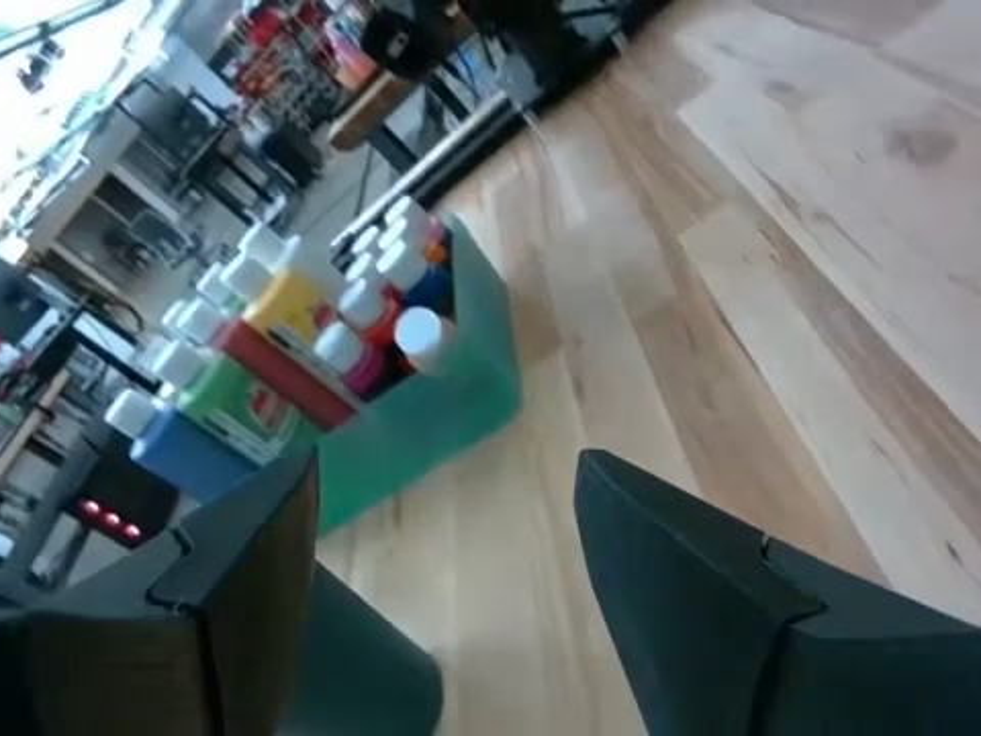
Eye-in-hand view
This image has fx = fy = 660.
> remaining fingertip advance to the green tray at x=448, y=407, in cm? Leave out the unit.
26.8
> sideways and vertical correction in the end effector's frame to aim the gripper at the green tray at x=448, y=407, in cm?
2.0 right, then 9.9 down
